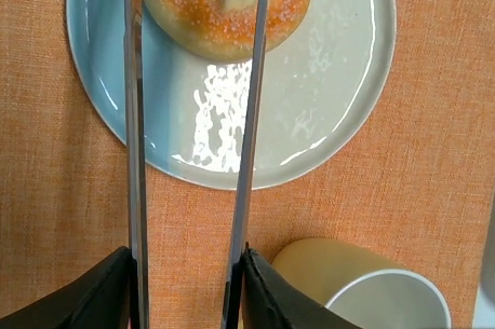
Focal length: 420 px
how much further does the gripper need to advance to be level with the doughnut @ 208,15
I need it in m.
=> 0.147 m
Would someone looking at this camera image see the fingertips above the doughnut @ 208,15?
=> no
